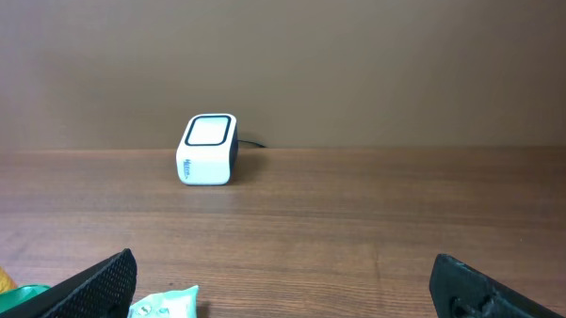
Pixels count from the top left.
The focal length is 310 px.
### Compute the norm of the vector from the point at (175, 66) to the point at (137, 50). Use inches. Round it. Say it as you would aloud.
Three inches

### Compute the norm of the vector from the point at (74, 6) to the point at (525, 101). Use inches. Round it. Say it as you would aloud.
Thirty-four inches

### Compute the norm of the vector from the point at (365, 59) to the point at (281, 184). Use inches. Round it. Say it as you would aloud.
Eleven inches

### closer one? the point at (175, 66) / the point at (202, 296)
The point at (202, 296)

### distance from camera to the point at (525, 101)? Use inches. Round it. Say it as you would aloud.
Twenty-two inches

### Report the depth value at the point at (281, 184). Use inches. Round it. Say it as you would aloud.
Twenty inches

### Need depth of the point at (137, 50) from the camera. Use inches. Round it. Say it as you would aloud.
Twenty-three inches

